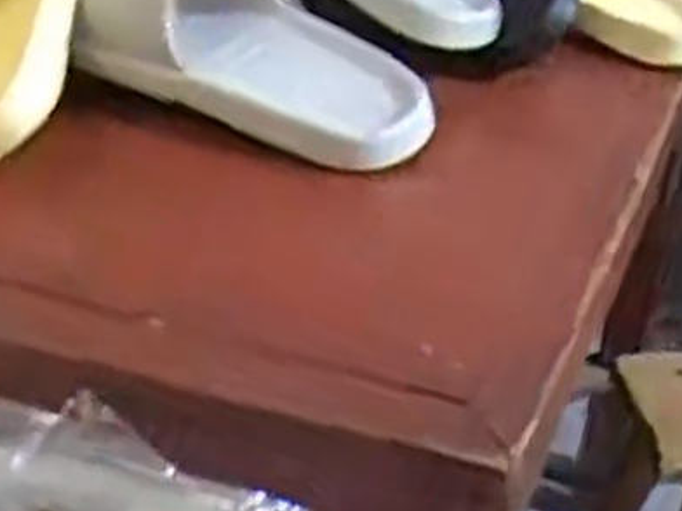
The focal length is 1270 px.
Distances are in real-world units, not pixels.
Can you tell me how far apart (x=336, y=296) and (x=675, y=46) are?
0.290m

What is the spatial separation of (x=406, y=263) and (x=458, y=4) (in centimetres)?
18.0

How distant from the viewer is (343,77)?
2.465 ft

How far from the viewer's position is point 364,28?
78.8 cm

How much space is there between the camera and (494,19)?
2.646 feet

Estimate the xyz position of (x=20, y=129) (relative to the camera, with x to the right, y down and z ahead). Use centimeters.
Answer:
(-16.1, -6.4, 66.7)

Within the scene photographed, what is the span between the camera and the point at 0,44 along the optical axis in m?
0.724

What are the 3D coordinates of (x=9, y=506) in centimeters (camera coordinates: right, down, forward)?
(-14.5, 11.1, 57.3)

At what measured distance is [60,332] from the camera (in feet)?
1.892

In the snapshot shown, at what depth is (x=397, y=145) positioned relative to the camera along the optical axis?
0.717 meters

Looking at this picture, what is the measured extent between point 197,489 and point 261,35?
327mm

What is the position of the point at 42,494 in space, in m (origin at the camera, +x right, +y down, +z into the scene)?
(-0.131, 0.106, 0.574)

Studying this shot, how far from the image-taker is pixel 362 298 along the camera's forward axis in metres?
0.896

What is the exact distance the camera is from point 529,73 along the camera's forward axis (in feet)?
2.680

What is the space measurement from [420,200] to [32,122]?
27.8cm

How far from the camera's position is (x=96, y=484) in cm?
56.8
